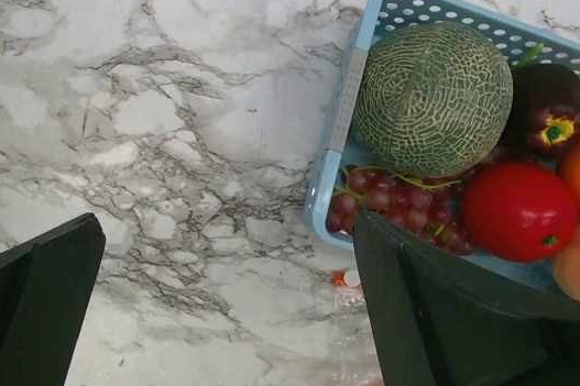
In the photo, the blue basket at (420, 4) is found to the right of the gripper.
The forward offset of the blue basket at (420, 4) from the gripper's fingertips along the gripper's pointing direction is 23.8 cm.
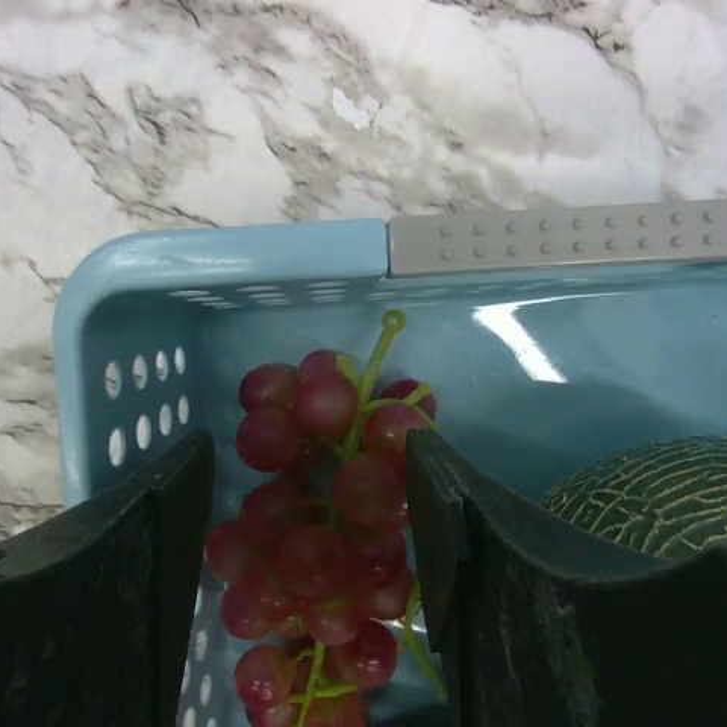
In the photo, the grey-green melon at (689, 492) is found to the right of the gripper.
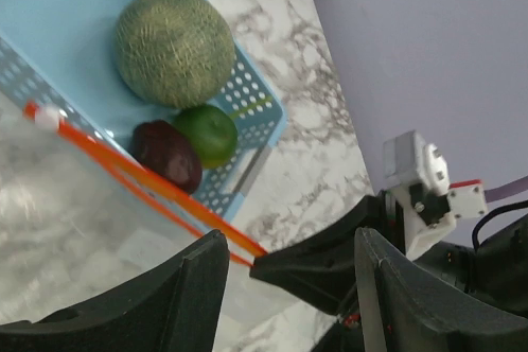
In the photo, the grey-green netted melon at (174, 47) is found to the left of the gripper.
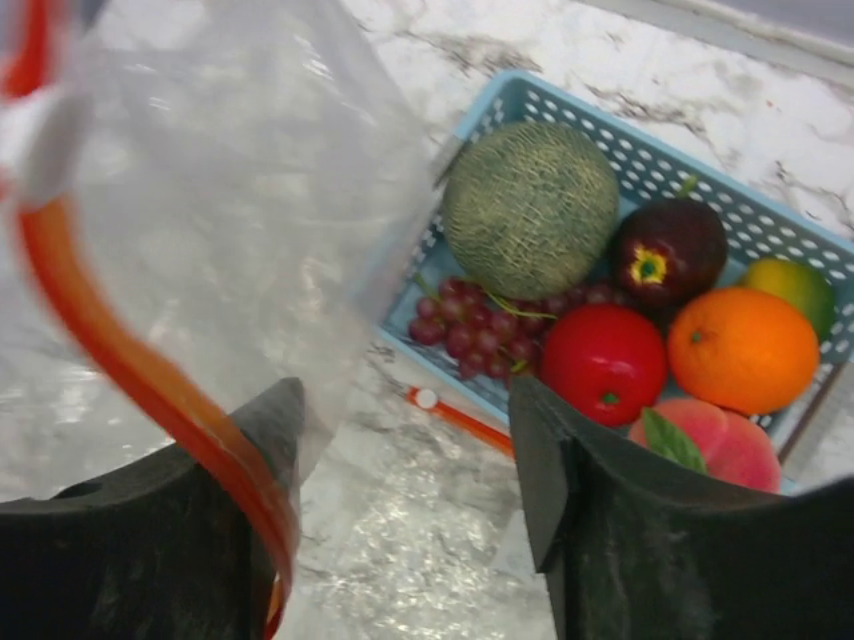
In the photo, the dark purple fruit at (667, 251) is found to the right of the gripper.
